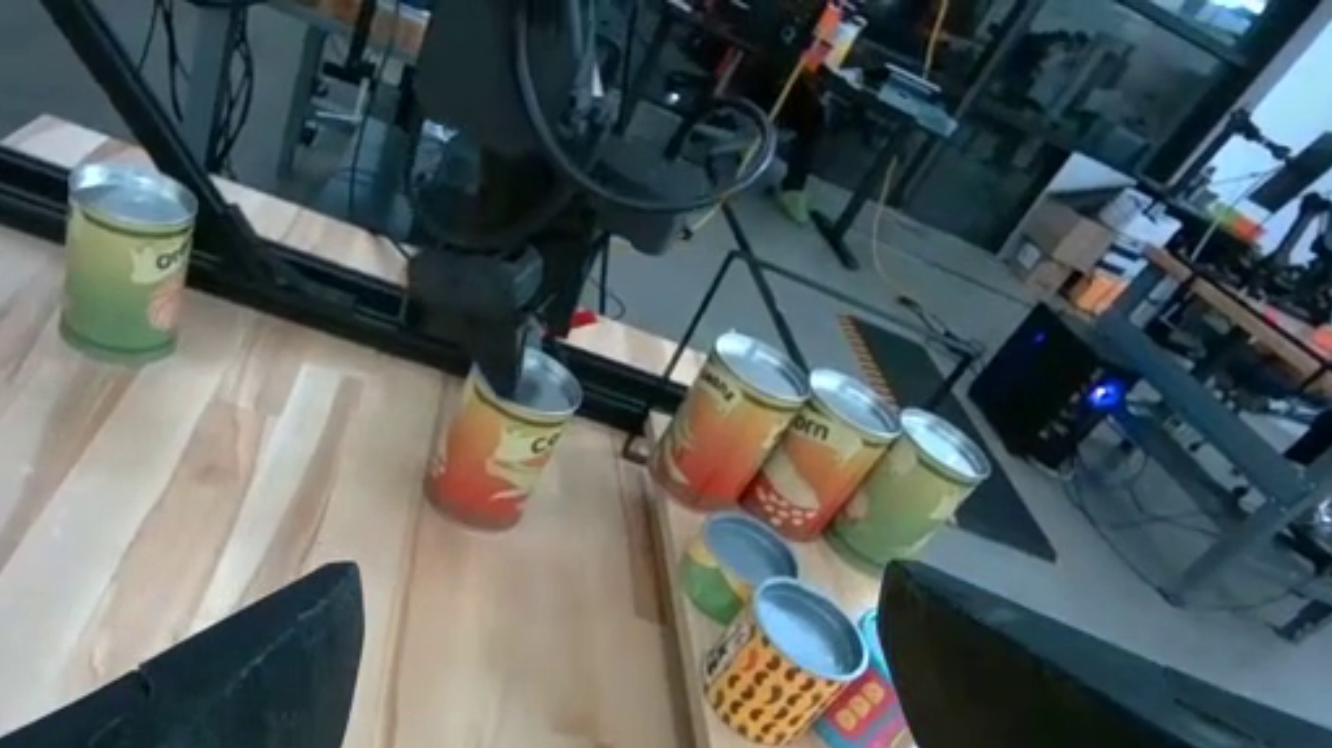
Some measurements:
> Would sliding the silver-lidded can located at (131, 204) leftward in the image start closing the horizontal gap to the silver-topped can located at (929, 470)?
no
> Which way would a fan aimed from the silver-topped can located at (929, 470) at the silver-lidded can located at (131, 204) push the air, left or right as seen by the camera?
left
